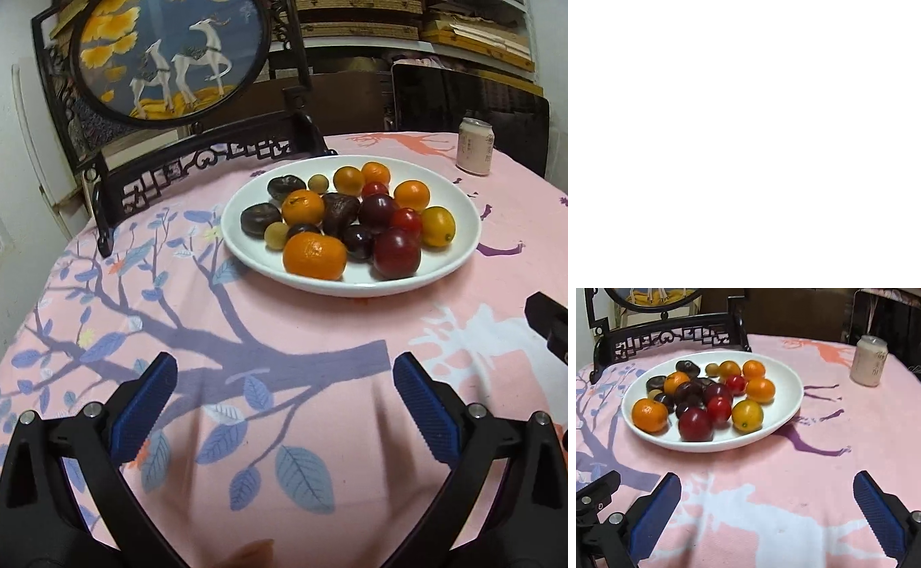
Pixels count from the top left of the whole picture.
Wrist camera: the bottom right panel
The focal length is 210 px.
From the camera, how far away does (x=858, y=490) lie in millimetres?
103

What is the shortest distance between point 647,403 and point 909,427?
36.3 cm

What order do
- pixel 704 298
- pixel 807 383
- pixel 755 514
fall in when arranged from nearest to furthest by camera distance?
pixel 755 514
pixel 807 383
pixel 704 298

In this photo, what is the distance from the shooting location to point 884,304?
2.474ft

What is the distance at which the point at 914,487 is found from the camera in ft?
0.558

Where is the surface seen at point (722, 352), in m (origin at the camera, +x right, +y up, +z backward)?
(-0.052, 0.143, -0.379)

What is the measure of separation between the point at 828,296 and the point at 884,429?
96.6 cm

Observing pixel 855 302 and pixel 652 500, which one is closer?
pixel 652 500

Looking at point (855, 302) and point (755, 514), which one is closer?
point (755, 514)

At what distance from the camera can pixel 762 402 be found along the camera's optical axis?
0.929 feet

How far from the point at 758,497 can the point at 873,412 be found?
0.740 ft

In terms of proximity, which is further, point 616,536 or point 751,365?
point 751,365

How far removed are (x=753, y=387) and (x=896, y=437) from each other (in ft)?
0.703

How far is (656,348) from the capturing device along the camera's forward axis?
497 mm

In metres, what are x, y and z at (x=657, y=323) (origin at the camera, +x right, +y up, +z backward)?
(-0.219, 0.236, -0.408)

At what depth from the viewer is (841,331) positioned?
3.175 feet

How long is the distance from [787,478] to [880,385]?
30.7 centimetres

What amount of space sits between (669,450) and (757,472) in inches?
4.08

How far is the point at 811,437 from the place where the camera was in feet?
0.805

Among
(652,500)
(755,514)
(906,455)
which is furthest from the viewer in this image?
(906,455)

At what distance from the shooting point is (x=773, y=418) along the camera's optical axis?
10.33 inches

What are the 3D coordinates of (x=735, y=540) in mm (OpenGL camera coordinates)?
(-12, -93, -154)

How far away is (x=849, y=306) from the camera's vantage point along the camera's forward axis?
2.858ft
